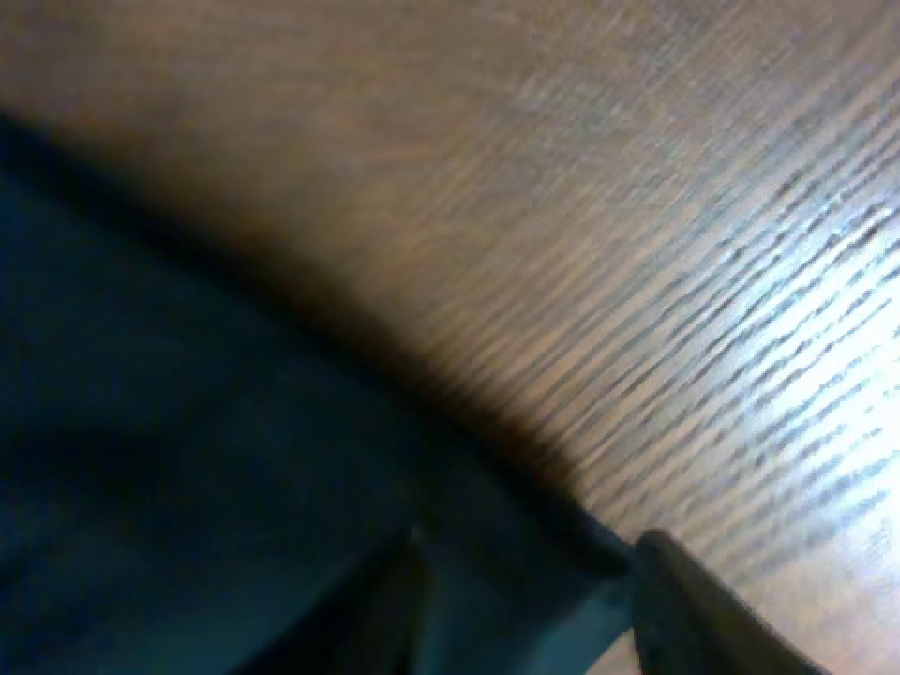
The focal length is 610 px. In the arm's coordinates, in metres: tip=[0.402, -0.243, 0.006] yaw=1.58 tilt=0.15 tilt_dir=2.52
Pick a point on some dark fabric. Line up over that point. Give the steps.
Dark fabric: at (184, 462)
Where the gripper would land: (520, 515)
Error right in the image ≈ -0.055 m
Error up in the image ≈ 0.013 m
Image right, in the arm's axes = (cos(yaw), sin(yaw)) = (cos(1.58), sin(1.58)) = (-0.009, 1.000)
Image up, in the arm's axes = (-sin(yaw), cos(yaw)) = (-1.000, -0.009)
Move = error right × image right + error up × image up = -0.055 × (-0.009, 1.000) + 0.013 × (-1.000, -0.009) = (-0.013, -0.055) m
New position = tip + move = (0.402, -0.243) + (-0.013, -0.055) = (0.389, -0.298) m
Length of the move = √((-0.013)² + (-0.055)²) = 0.057 m
Already lined up (within 0.02 m)? 0.057 ≥ 0.02, so no
